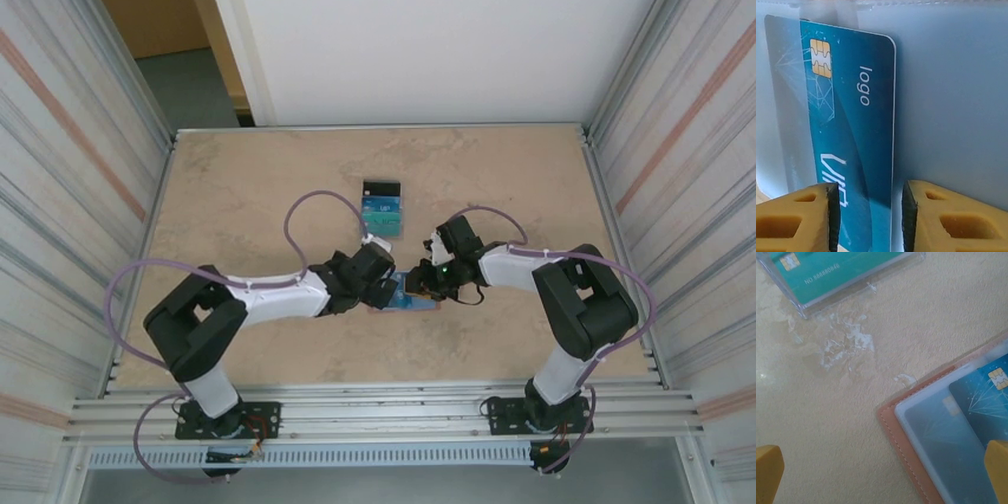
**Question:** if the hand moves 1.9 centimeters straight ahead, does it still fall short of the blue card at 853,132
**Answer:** No

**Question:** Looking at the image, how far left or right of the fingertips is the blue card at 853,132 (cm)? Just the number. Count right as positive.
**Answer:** -0.6

